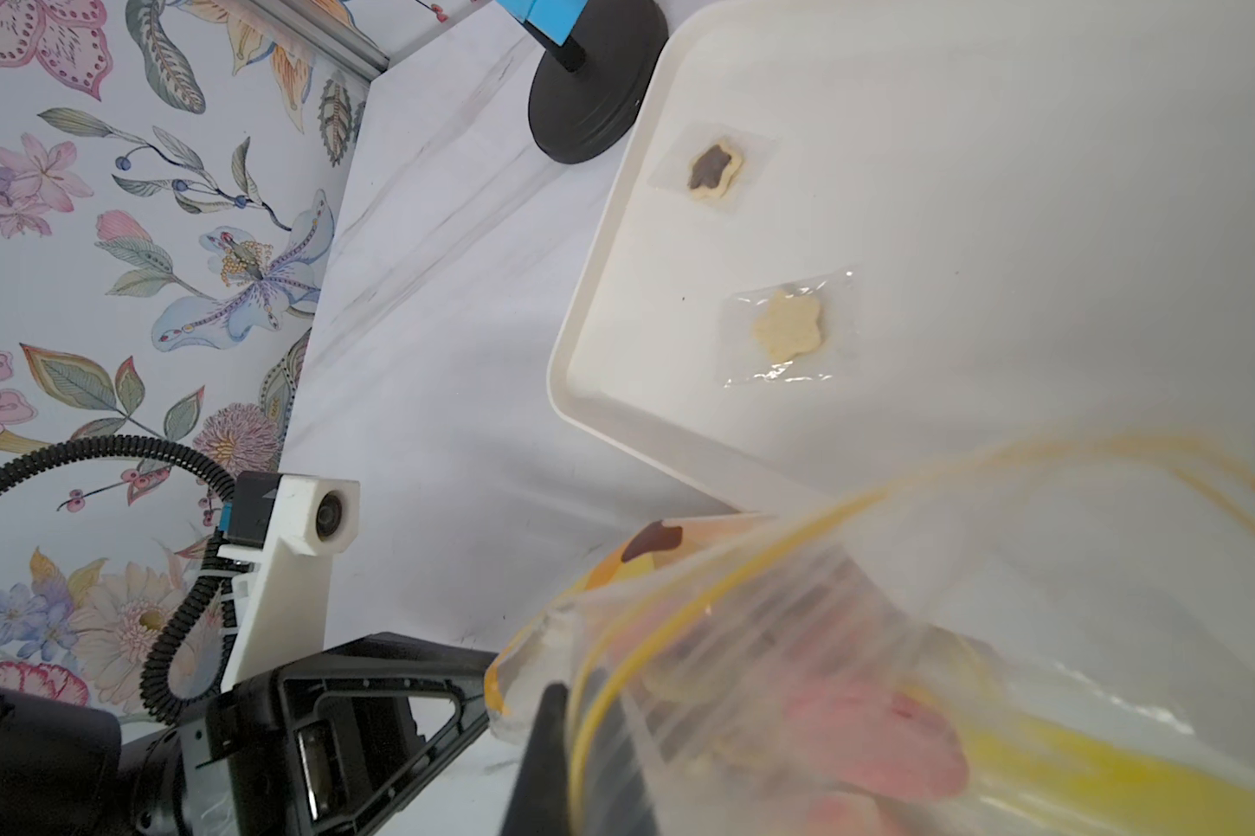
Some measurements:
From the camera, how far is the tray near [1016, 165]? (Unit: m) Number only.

0.215

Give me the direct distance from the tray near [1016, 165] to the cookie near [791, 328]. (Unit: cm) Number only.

9.5

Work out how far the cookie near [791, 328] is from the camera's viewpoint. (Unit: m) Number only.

0.260

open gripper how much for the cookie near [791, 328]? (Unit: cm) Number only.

3.0

